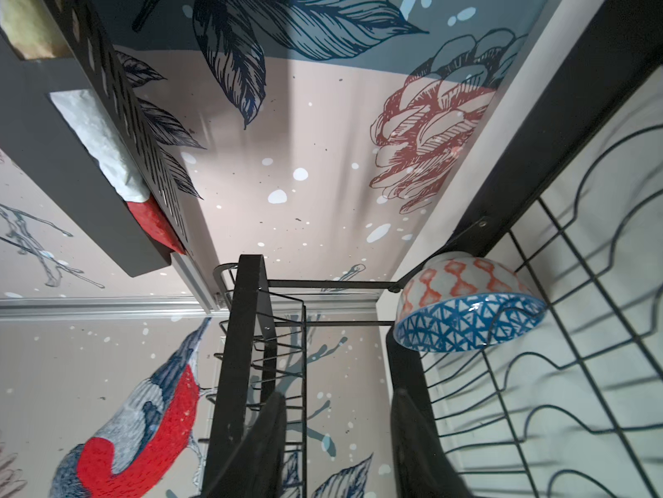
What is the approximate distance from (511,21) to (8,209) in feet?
2.375

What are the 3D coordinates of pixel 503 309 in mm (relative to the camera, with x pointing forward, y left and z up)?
(241, -151, -49)

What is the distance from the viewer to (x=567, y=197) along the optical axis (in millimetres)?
185

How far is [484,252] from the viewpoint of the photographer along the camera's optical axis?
24.8 centimetres

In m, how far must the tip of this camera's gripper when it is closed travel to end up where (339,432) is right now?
0.624

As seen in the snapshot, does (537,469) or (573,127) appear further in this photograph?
(537,469)

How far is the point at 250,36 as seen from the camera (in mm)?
276

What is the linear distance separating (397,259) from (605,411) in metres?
0.457

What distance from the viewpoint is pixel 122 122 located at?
194 mm

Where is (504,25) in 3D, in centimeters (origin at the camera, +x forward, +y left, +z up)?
(26.6, -17.0, 20.4)

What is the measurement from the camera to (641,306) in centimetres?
14.5

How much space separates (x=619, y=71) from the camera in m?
0.137

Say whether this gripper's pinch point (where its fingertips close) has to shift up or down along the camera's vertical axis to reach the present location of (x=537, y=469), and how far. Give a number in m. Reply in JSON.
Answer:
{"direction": "down", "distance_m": 0.107}

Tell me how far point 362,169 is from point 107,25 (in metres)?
0.311

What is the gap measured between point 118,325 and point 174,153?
0.515 meters

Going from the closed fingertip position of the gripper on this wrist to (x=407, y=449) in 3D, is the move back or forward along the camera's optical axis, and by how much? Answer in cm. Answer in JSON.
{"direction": "back", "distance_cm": 2.2}

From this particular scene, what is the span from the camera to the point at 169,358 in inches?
26.04

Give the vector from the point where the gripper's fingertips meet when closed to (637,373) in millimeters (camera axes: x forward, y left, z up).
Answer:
(52, -164, -13)

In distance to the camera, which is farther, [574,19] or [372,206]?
[372,206]

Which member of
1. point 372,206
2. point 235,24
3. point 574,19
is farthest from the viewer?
point 372,206

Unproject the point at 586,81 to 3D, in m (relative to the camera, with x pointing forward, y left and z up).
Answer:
(0.141, -0.133, 0.082)

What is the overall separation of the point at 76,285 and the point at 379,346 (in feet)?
2.349

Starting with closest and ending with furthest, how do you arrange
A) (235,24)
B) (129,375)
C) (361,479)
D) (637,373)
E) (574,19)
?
(637,373)
(574,19)
(235,24)
(361,479)
(129,375)

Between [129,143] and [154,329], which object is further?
[154,329]

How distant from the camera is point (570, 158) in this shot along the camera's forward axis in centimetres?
17.9

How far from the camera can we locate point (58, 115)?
0.158 metres

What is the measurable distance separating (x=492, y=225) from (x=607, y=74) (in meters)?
0.109
